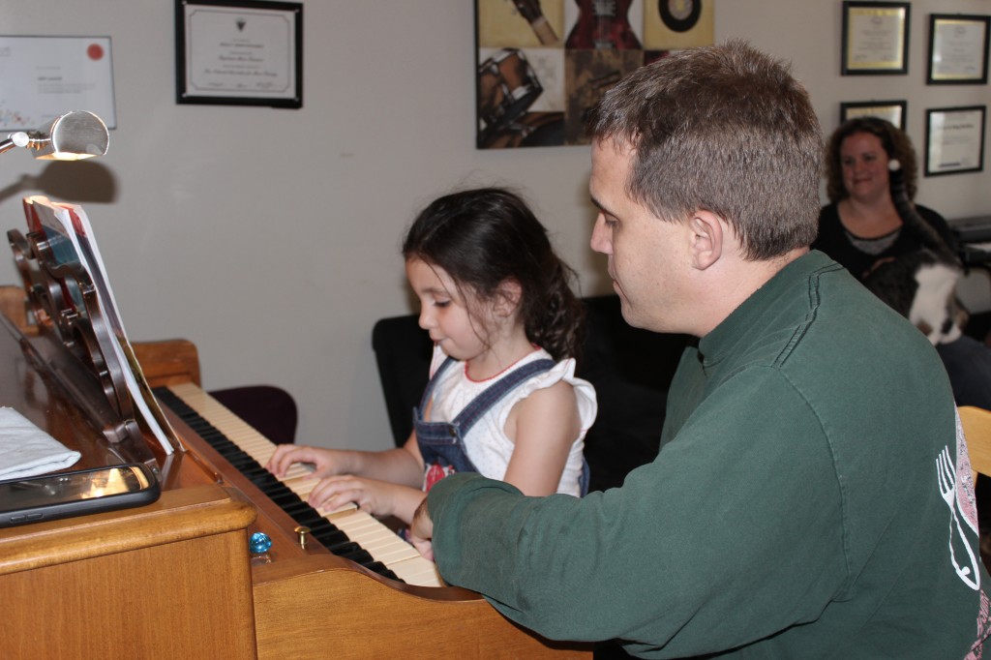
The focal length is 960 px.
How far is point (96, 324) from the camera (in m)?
1.312
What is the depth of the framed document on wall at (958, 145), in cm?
436.7
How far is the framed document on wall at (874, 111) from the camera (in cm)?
409.8
